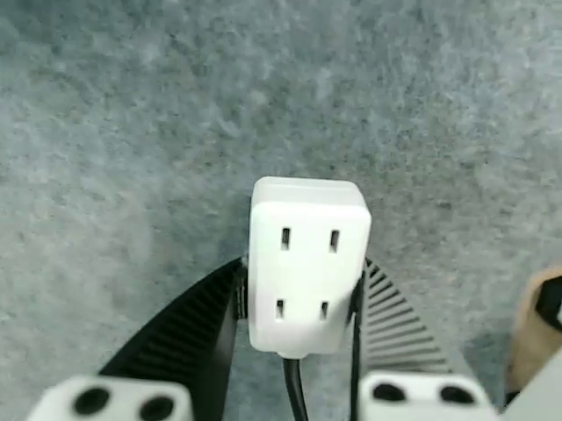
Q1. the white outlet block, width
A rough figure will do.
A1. 33mm

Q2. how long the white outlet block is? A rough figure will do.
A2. 57mm

